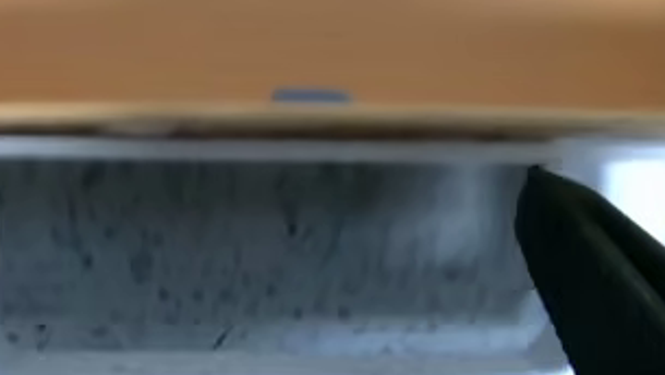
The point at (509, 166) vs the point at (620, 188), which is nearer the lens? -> The point at (620, 188)
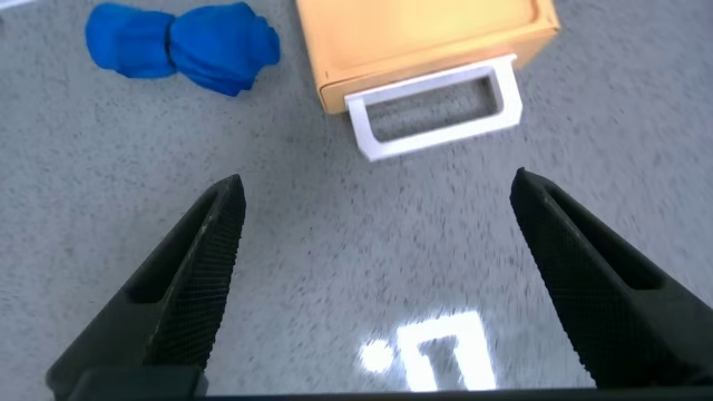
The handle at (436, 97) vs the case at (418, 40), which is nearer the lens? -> The case
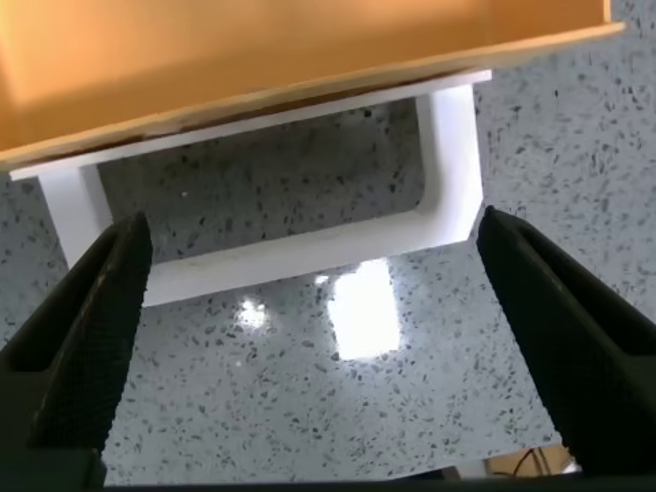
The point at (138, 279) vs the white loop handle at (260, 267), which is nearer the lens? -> The point at (138, 279)
